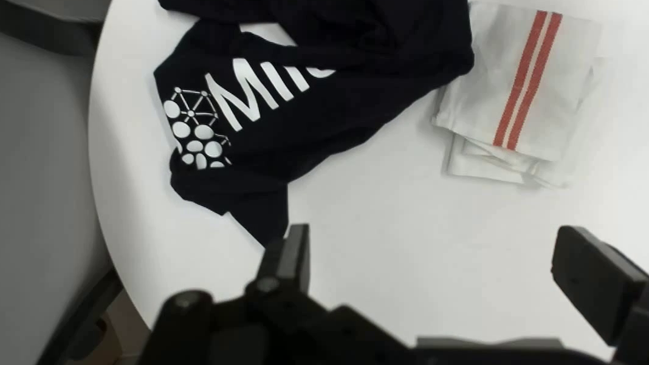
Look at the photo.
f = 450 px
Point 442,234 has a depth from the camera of 0.54 m.
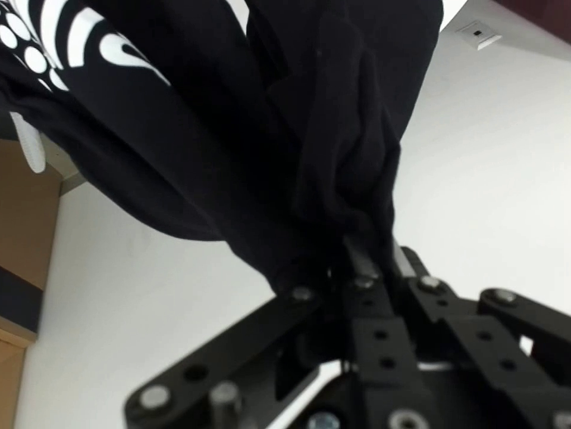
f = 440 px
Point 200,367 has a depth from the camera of 0.09 m.
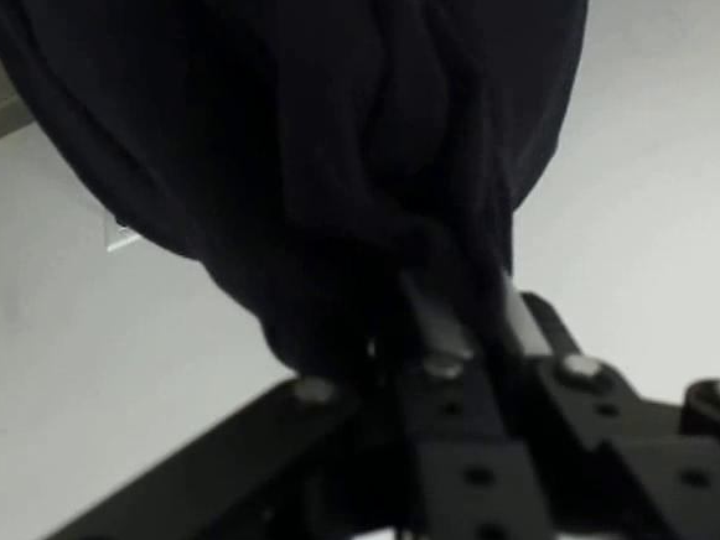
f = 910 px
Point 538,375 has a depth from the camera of 0.13 m.
